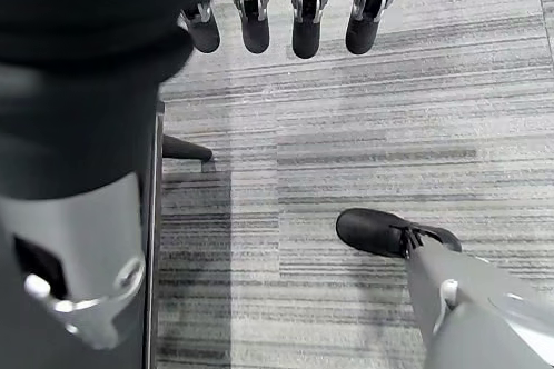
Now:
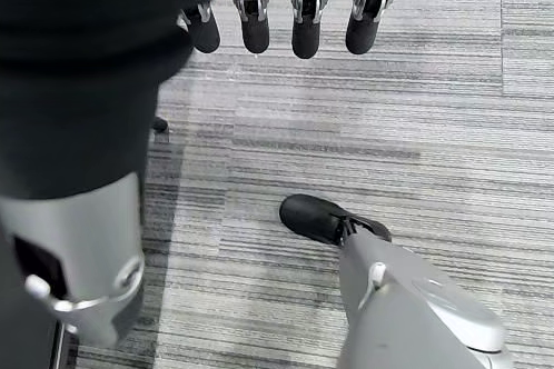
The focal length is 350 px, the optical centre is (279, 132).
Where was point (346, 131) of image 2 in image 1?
[392, 137]
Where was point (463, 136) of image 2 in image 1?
[520, 125]
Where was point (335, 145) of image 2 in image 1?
[383, 152]
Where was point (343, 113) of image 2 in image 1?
[386, 119]
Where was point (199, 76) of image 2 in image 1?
[236, 100]
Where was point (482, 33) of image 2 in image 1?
[522, 16]
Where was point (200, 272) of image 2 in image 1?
[265, 300]
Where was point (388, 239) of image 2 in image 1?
[457, 247]
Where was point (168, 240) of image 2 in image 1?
[228, 270]
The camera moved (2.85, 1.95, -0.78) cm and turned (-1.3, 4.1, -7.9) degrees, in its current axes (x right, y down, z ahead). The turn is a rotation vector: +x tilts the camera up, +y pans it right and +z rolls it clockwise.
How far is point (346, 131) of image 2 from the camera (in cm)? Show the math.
Match in image 1: (392, 137)
Lens distortion: small
Corrected for the turn = (392, 137) rotated by (1.3, -4.1, 7.9) degrees = (364, 143)
Parallax in x = 364 - 346 = 18 px
Pixels from centre = 364 - 279 = 85 px
Depth = (focal length * move right - pixels from centre * move ahead) / parallax = (350 * 2.85 - 85 * (-0.78)) / 18 = (997.5 - (-66.3)) / 18 = 1063.8 / 18 = 59.1 cm
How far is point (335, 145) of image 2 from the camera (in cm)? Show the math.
Match in image 1: (383, 152)
Lens distortion: small
Corrected for the turn = (383, 152) rotated by (1.3, -4.1, 7.9) degrees = (353, 156)
Parallax in x = 353 - 335 = 18 px
Pixels from centre = 353 - 279 = 74 px
Depth = (focal length * move right - pixels from centre * move ahead) / parallax = (350 * 2.85 - 74 * (-0.78)) / 18 = (997.5 - (-57.72)) / 18 = 1055.22 / 18 = 58.6 cm
